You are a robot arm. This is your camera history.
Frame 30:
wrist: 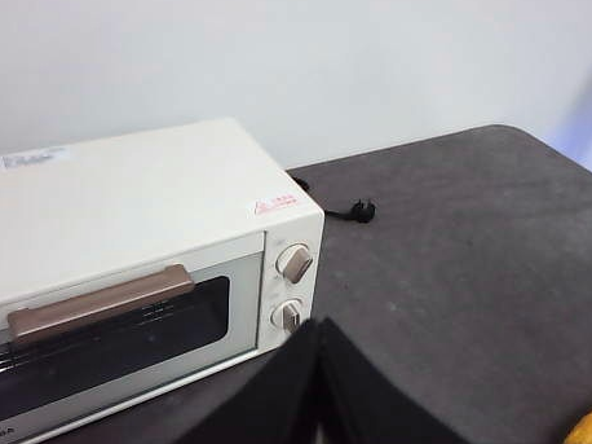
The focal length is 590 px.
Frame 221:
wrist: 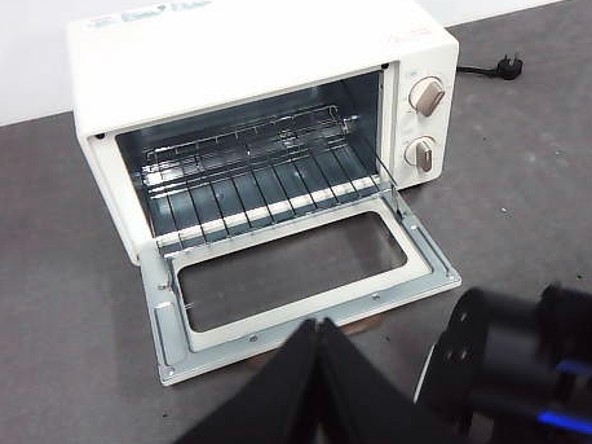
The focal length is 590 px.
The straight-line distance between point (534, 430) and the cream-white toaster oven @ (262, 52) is 40.2 centimeters.
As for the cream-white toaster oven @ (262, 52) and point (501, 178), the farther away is point (501, 178).
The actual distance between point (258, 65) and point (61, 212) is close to 33.8 centimeters.
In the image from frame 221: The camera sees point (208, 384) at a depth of 55.4 centimeters.
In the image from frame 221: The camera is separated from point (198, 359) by 51.9 centimeters.
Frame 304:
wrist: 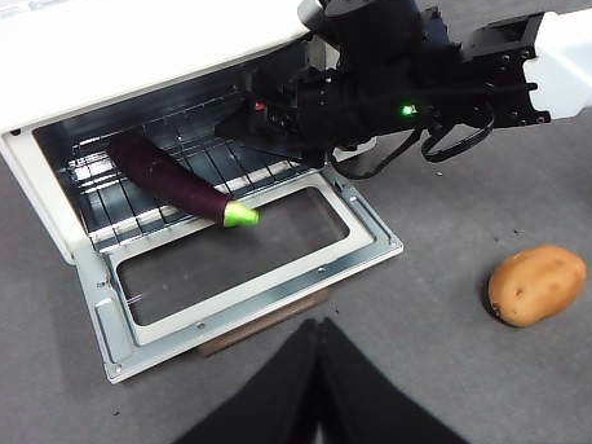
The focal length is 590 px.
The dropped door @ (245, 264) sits 62.2 centimeters from the camera.
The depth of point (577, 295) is 56.2 centimeters.
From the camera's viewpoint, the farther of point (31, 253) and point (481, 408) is point (31, 253).
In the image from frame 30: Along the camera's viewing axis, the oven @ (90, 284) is 46.2 centimeters out.
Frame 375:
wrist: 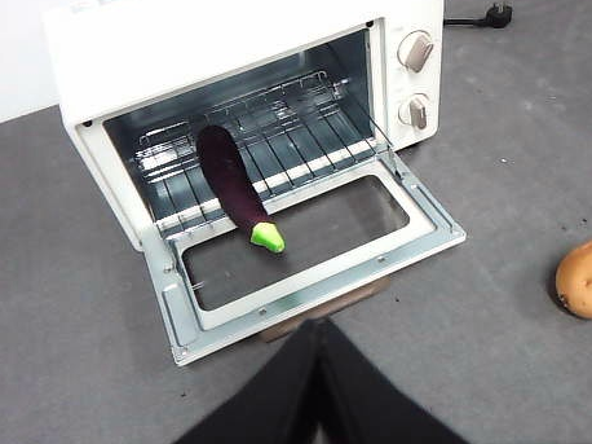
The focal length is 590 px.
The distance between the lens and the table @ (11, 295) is 64.8 centimeters.
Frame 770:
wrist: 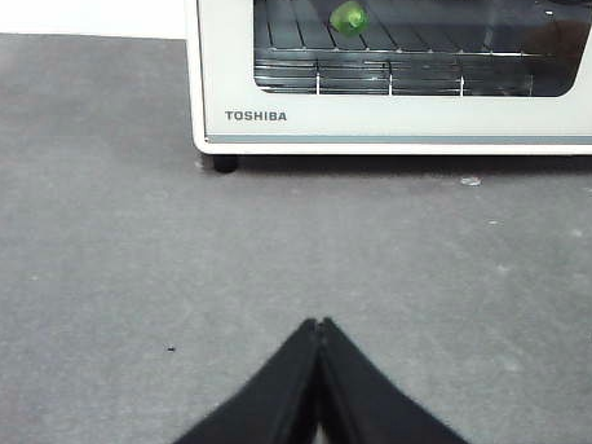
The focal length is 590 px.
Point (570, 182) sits 44.4 centimeters from the camera.
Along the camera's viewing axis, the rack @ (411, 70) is 39.4 centimeters out.
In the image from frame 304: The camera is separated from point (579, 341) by 53.1 centimeters.
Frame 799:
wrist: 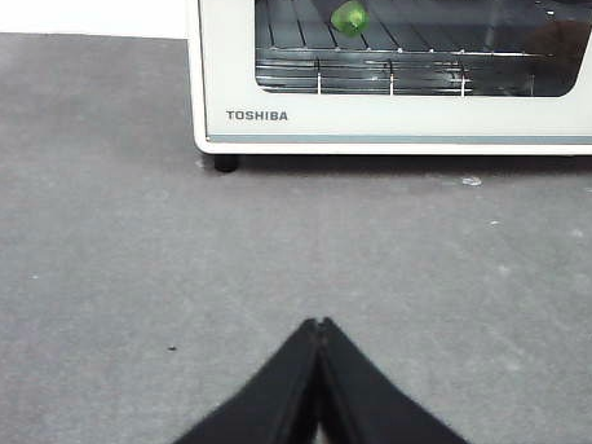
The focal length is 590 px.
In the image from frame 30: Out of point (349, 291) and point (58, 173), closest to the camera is point (58, 173).
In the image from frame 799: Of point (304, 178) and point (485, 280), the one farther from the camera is point (304, 178).
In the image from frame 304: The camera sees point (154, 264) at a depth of 63.1 centimeters.
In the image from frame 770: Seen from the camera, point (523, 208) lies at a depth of 41.2 centimeters.
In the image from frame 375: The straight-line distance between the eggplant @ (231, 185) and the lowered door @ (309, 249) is 12.5 centimeters.
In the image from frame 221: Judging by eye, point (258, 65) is 55.1 centimeters from the camera.
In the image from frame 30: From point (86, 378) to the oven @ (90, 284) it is 11.6 centimeters.
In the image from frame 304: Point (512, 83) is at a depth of 39.9 centimeters.
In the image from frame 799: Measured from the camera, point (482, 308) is 32.1 centimeters away.
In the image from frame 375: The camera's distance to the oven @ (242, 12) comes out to 56.7 centimeters.
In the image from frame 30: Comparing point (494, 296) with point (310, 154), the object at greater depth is point (310, 154).
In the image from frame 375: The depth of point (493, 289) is 56.0 centimeters.
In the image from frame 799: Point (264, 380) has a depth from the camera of 10.0 centimeters.
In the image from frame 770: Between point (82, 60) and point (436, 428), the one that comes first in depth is point (436, 428).
